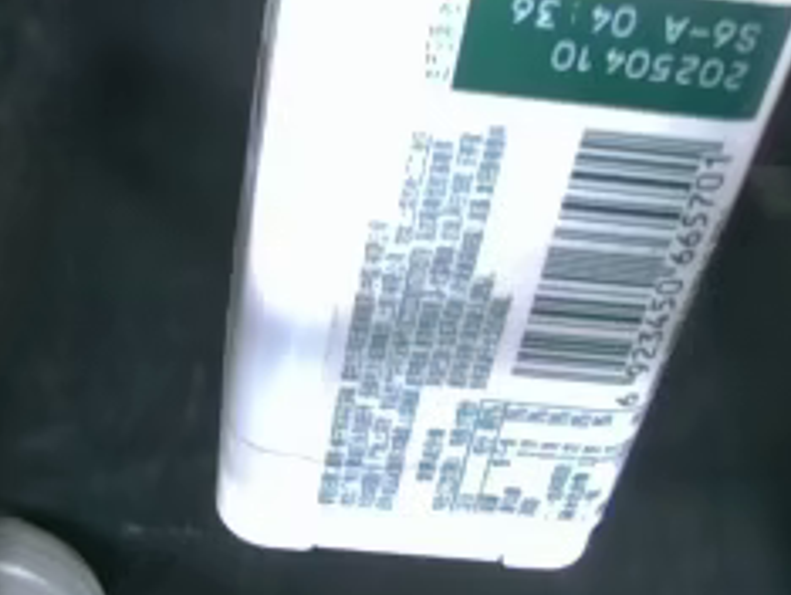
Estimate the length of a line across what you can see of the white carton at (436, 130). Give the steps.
Real size ≈ 4.0 cm
Edge pixels: (254, 104), (749, 175)
Size in the image = sqrt((749 - 254)^2 + (175 - 104)^2) = 500 px
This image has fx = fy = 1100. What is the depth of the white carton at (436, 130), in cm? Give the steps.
Depth = focal length * real size / size in the image = 1100 * 4.0 / 500 = 8.8 cm
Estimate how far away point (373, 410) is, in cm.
10.1
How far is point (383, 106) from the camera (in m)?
0.084
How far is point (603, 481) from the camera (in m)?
0.107
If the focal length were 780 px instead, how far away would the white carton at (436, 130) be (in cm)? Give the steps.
Depth = focal length * real size / size in the image = 780 * 4.0 / 500 = 6.2 cm
